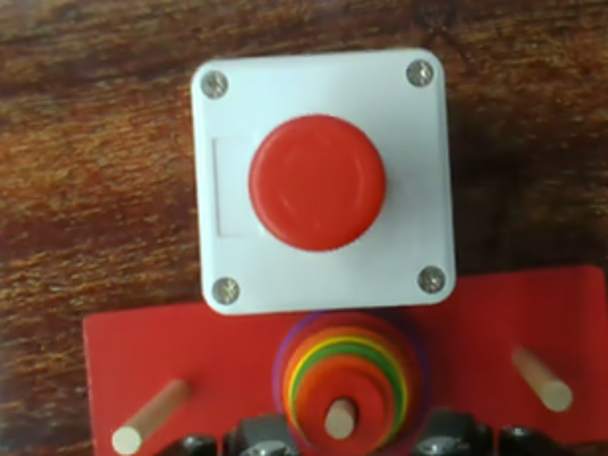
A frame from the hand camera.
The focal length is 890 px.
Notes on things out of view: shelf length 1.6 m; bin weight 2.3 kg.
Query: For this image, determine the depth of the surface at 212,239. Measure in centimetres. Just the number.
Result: 25.3
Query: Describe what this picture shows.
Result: A white box with a round red push button sits on a dark wooden surface, next to a red board with three pegs and a stack of colourful rings on the middle one.
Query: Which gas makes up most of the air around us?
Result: Nitrogen makes up most of the air around us.
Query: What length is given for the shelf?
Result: The shelf's length is given as 1.6 m.
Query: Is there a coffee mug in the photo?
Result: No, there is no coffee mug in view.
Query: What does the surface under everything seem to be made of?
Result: It seems to be made of dark brown wood.
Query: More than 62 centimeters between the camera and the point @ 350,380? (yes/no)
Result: no
